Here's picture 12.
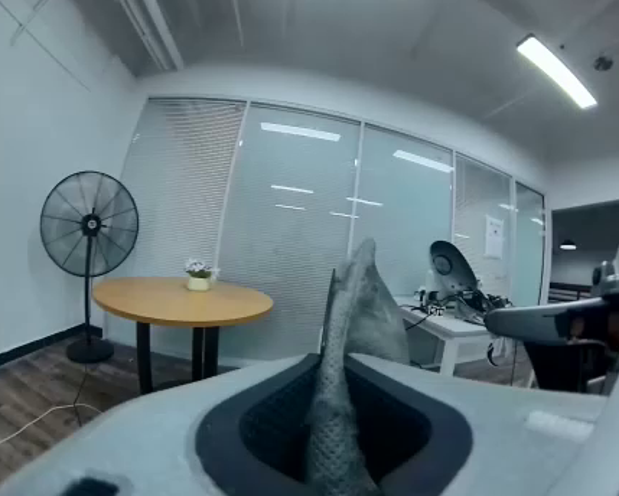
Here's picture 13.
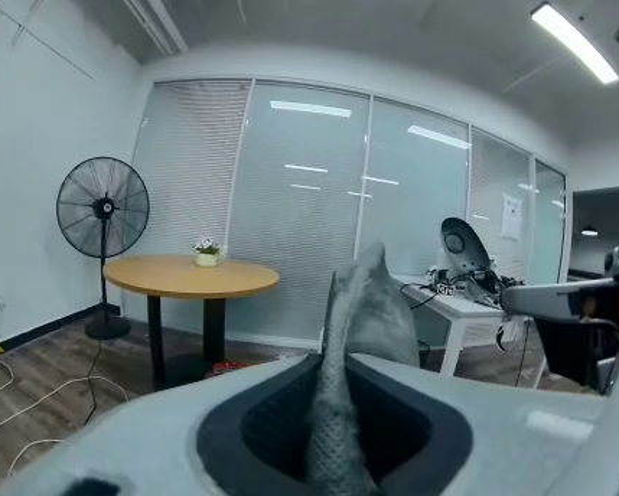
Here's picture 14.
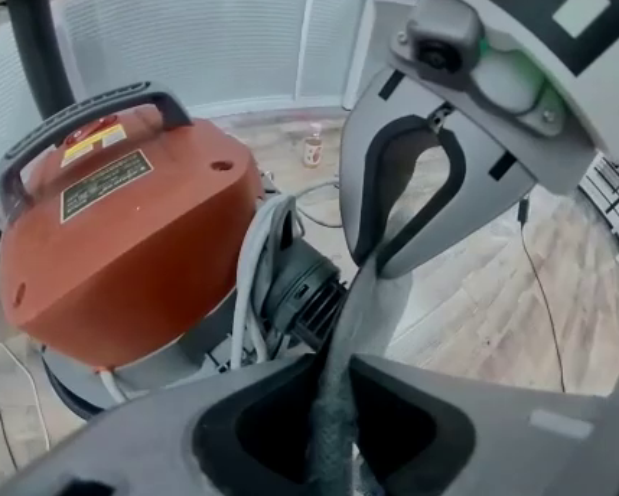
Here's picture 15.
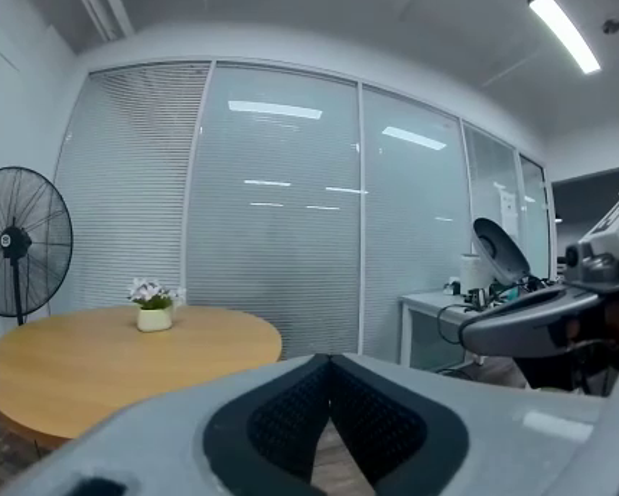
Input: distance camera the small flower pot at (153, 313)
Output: 2.2 feet.
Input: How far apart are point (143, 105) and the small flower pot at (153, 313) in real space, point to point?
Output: 4.6 feet.
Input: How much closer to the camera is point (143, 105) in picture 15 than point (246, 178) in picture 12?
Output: 2.2 feet.
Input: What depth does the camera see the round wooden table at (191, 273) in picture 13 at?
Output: 3.5 feet.
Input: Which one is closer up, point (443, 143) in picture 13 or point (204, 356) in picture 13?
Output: Point (204, 356) in picture 13.
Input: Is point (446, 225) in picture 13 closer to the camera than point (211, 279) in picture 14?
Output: No.
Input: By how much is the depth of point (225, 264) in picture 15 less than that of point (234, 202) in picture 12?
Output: 1.8 feet.
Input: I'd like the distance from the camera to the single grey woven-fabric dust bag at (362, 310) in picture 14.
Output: 0.4 feet.
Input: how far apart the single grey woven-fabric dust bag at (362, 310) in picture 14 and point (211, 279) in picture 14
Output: 0.3 feet.
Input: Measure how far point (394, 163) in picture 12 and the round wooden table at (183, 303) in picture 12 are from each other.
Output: 6.8 feet.
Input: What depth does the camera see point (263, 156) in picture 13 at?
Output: 5.8 feet.
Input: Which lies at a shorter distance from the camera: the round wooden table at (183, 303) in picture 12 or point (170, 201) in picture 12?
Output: The round wooden table at (183, 303) in picture 12.
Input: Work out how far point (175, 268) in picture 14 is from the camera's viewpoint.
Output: 0.3 feet.
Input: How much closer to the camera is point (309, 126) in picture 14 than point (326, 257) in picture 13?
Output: 2.5 feet.
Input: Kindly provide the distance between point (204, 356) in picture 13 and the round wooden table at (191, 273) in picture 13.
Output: 2.7 feet.
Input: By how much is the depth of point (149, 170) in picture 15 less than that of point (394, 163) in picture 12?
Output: 2.7 feet.
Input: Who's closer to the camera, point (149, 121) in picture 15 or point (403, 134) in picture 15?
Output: Point (149, 121) in picture 15.
